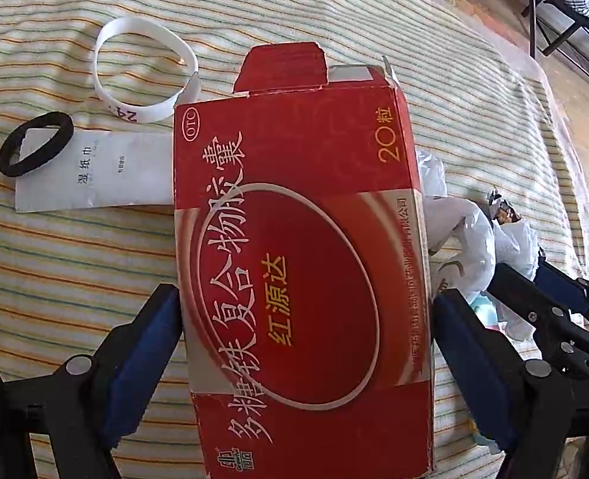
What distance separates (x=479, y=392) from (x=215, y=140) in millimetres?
102

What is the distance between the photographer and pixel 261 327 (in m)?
0.10

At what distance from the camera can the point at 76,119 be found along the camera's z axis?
15.1 centimetres

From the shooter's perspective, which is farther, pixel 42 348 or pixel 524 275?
pixel 524 275

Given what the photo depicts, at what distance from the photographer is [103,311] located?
137 millimetres

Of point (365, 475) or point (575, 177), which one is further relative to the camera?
point (575, 177)

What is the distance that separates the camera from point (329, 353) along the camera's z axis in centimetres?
10.3

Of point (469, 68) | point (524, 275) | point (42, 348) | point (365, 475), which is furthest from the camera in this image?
point (469, 68)

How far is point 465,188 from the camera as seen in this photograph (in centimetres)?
23.1

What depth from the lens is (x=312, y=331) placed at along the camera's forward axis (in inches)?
4.08

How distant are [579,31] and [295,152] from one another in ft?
7.85

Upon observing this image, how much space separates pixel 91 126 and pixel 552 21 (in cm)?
217.8

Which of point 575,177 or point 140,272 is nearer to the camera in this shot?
point 140,272

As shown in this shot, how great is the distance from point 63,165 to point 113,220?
3.4 centimetres

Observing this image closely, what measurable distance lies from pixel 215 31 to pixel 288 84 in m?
0.12

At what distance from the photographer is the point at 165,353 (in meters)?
0.10

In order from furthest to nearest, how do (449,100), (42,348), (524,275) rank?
(449,100)
(524,275)
(42,348)

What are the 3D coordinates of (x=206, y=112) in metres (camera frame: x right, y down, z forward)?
(-0.028, -0.039, 0.109)

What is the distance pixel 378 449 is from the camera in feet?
0.32

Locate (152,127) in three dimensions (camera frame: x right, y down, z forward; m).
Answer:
(-0.070, -0.053, 0.165)

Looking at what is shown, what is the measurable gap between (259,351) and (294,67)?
0.293 ft

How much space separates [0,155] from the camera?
126mm

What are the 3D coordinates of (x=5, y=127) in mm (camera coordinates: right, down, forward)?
(-144, -49, 134)
